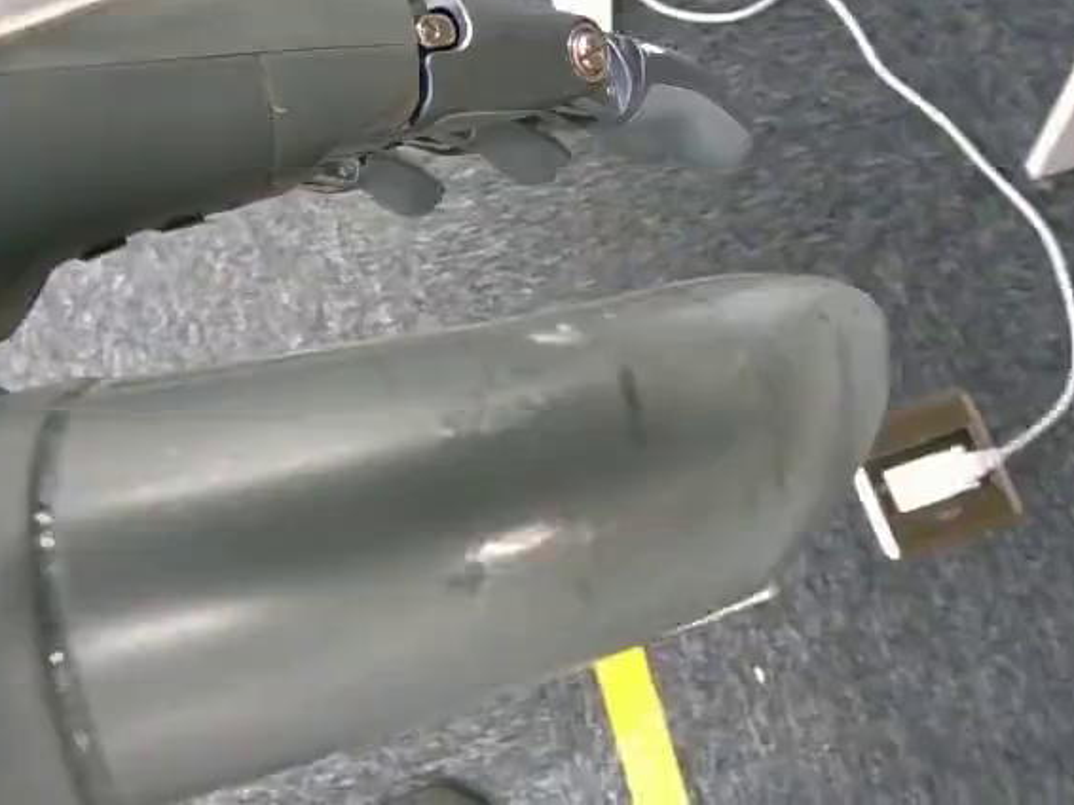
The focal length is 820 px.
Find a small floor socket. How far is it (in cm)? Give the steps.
Position in the image: (932, 509)
Endpoints: (908, 407), (954, 544)
Apparent size = √((954 - 908)² + (544 - 407)²) = 145 px
True size ≈ 12.1 cm
Depth = focal length × true size / apparent size = 820 × 12.1 / 145 = 68.4 cm
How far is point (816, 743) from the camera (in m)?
0.668
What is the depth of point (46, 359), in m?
0.839
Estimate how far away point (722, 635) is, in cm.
69.5
